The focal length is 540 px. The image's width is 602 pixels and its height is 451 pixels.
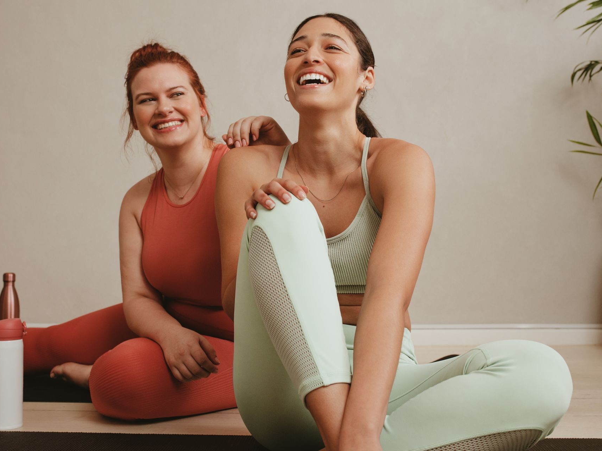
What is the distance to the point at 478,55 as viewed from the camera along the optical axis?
2.75 metres

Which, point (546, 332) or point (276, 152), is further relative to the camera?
point (546, 332)

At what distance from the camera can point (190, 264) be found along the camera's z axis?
5.09 feet

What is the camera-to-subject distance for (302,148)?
4.15 feet

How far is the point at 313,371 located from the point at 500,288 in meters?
2.21

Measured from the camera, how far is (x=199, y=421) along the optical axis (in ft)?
4.74

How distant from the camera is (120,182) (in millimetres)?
2875

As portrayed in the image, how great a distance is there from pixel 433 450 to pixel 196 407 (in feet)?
2.72

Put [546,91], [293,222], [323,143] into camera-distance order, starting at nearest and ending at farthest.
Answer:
[293,222]
[323,143]
[546,91]

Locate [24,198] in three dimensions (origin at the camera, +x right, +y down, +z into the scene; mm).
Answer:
(-1472, -145, 2881)

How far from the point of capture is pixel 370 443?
0.72m

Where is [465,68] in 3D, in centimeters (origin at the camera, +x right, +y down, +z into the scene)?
(84, -80, 276)

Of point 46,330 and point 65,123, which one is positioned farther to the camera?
point 65,123

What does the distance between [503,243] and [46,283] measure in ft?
7.82

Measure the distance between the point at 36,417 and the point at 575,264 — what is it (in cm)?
249

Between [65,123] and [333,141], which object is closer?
[333,141]

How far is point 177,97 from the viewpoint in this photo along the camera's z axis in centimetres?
161

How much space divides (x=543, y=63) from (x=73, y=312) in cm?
274

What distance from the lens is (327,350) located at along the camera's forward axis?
808mm

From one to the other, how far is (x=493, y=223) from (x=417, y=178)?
1866 mm

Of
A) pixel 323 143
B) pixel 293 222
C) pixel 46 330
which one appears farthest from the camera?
pixel 46 330

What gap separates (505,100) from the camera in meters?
2.74

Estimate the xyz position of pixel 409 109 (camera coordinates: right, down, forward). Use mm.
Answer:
(562, -599, 2791)
